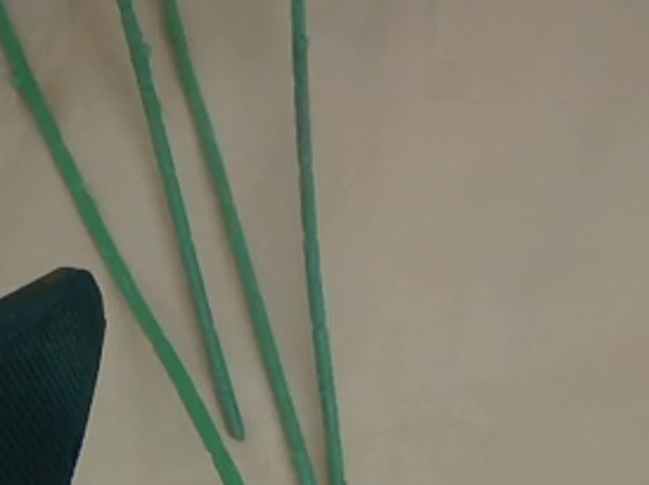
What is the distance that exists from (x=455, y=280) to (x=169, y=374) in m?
0.111

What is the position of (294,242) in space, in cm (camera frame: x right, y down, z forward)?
(-1.0, 0.0, 32.6)

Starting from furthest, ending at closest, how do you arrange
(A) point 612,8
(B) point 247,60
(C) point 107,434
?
1. (A) point 612,8
2. (B) point 247,60
3. (C) point 107,434

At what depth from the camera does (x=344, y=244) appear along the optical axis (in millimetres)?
332

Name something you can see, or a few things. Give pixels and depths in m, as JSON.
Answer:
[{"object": "paper", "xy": [576, 79], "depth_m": 0.372}]

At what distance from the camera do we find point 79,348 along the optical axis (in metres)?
0.144

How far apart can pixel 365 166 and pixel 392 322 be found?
0.188 feet

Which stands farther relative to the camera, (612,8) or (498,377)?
(612,8)

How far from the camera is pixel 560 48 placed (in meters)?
0.370

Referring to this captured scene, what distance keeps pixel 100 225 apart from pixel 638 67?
232 millimetres

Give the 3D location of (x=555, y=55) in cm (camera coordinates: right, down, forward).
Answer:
(9.4, -7.6, 36.9)

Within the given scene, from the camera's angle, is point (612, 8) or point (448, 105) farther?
point (612, 8)

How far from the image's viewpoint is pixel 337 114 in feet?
1.092

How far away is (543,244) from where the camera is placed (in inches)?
14.26

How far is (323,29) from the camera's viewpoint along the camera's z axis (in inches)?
13.08

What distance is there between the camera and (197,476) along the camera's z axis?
0.311 meters

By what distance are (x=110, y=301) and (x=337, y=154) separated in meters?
0.094

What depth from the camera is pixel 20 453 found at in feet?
0.403
